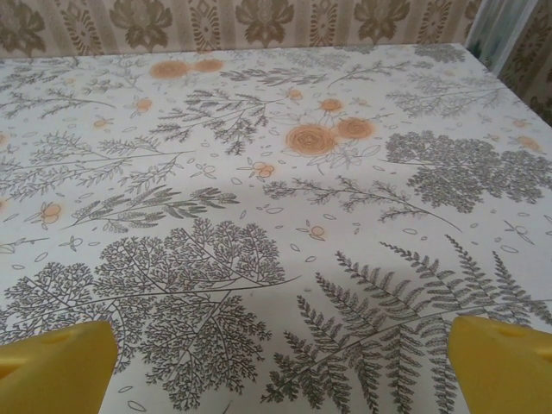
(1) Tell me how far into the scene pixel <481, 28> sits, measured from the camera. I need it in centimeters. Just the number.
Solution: 41.9
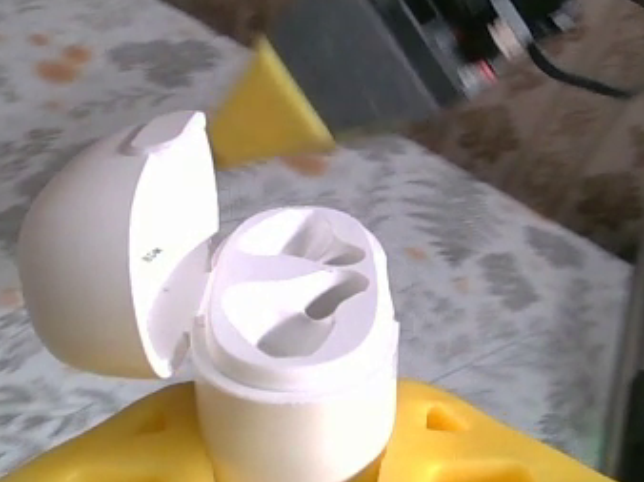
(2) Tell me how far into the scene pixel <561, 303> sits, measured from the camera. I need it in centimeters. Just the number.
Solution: 65.1
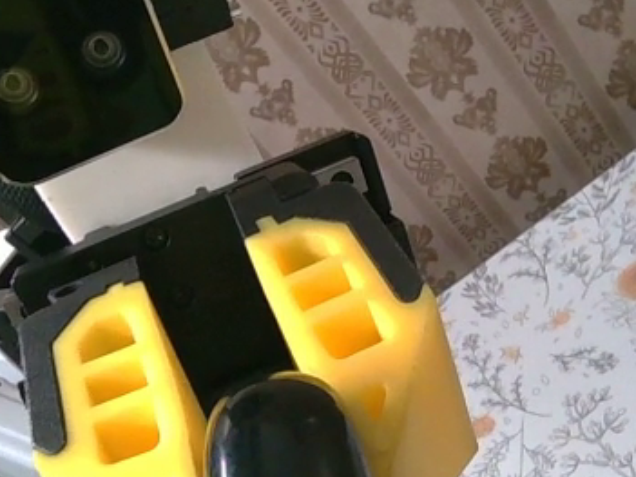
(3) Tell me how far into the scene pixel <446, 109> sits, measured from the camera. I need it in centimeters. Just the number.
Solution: 69.2
